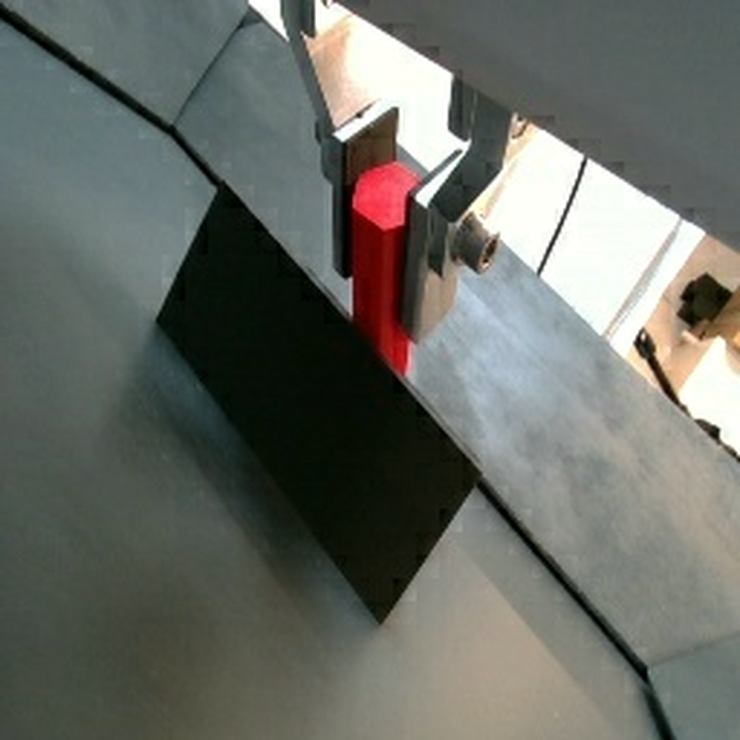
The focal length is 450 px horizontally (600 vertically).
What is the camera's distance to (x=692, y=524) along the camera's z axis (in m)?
0.369

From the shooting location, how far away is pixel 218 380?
0.163 meters

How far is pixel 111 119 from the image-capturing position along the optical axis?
34.2cm

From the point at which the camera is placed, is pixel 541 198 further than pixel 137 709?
Yes

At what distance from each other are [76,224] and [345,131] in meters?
0.125

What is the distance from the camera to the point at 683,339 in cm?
421.9

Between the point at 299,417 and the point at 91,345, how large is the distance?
0.065m

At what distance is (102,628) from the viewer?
80mm

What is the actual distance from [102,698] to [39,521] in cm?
3.0

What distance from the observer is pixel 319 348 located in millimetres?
150

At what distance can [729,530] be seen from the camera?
0.372 meters

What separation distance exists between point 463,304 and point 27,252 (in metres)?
0.351

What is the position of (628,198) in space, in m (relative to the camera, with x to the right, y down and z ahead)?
(0.303, -0.149, 0.508)

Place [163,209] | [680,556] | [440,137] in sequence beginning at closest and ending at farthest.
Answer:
[163,209]
[680,556]
[440,137]

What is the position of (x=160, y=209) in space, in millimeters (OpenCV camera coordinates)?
(-122, -74, 273)

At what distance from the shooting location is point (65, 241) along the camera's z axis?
0.543 ft

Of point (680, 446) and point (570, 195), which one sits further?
point (570, 195)

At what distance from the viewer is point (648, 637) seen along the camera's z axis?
0.325m

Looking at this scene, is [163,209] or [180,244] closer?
[180,244]

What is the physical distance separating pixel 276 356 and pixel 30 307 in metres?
0.071

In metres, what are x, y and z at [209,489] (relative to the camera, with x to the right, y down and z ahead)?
(-0.043, 0.025, 0.127)

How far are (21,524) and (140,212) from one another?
0.193 m

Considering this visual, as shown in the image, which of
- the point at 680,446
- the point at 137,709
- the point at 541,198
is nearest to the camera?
the point at 137,709
